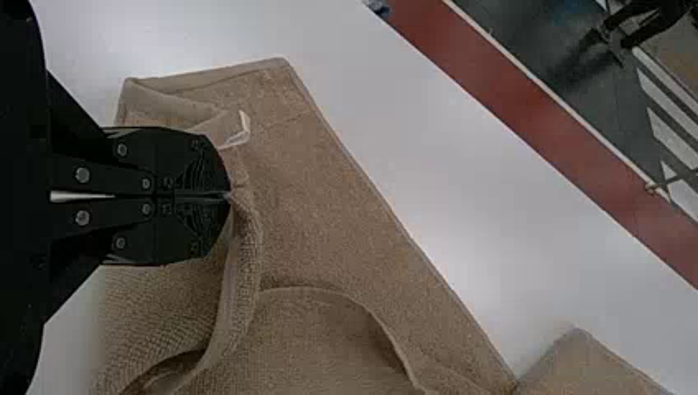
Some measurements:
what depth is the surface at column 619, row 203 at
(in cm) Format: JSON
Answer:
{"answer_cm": 257.6}
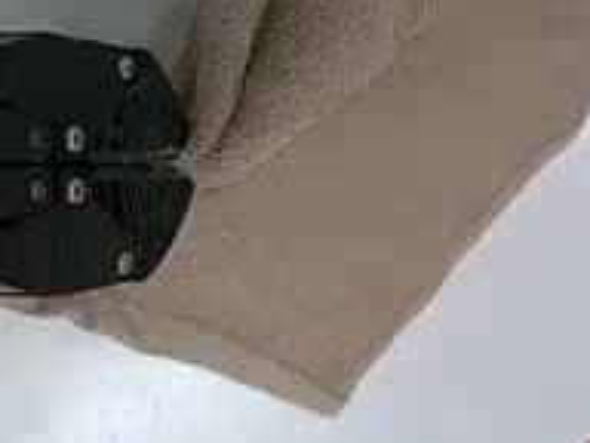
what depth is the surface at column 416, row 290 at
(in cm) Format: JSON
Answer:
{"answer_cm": 33.4}
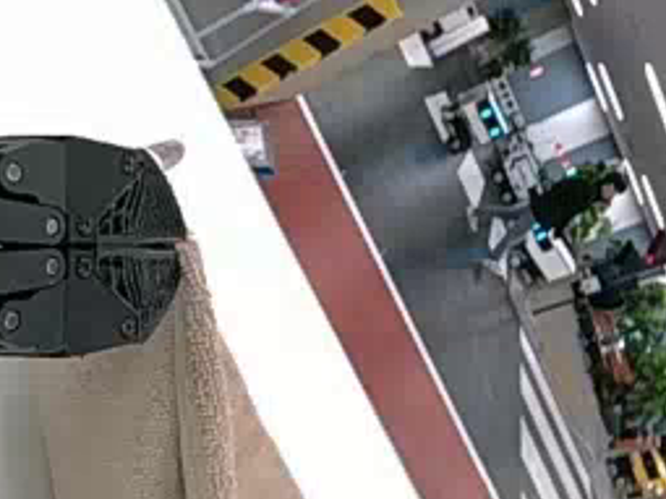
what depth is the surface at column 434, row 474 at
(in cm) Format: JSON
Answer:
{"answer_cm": 286.6}
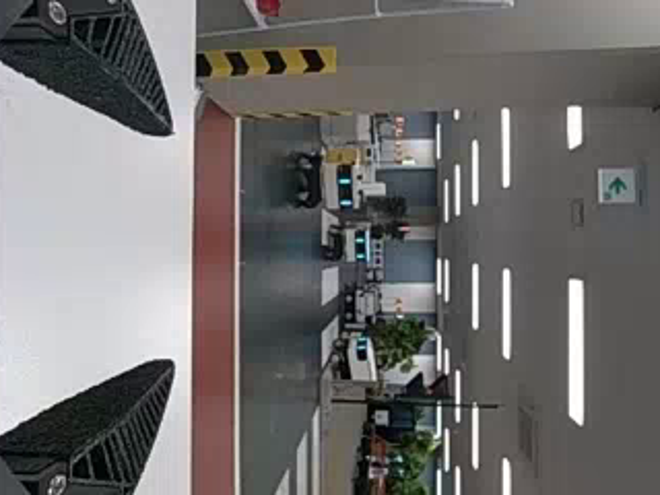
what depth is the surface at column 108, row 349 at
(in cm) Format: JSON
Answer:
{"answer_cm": 43.5}
